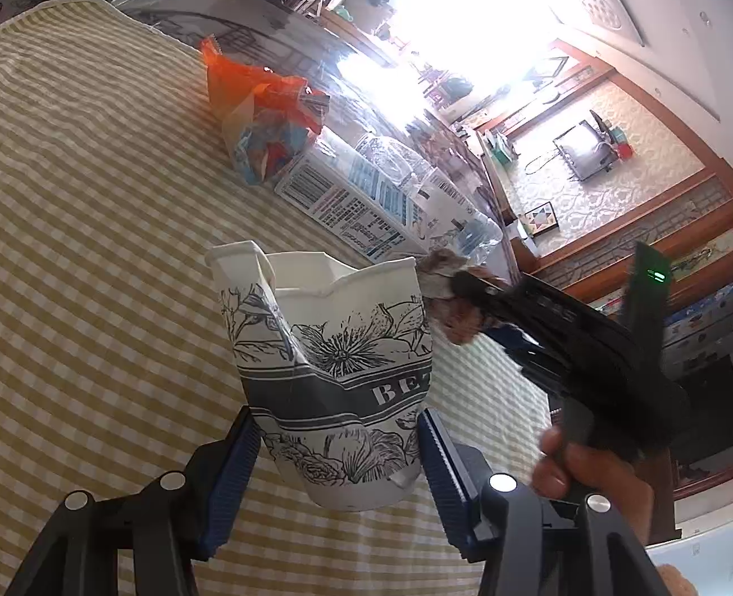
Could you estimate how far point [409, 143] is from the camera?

about 44.5cm

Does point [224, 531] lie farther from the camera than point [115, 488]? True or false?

false

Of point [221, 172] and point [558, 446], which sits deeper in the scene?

point [221, 172]

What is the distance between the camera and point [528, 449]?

about 31.2cm

